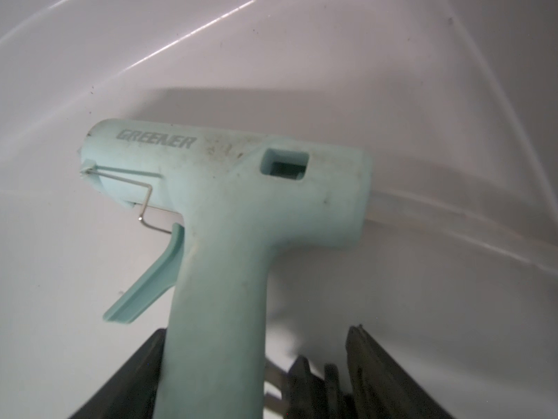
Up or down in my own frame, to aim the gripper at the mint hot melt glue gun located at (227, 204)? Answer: The gripper should go up.
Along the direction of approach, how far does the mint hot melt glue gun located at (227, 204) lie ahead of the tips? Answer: Around 1.4 cm to go.
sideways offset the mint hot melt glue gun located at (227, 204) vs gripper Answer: Roughly 1.2 cm to the left.
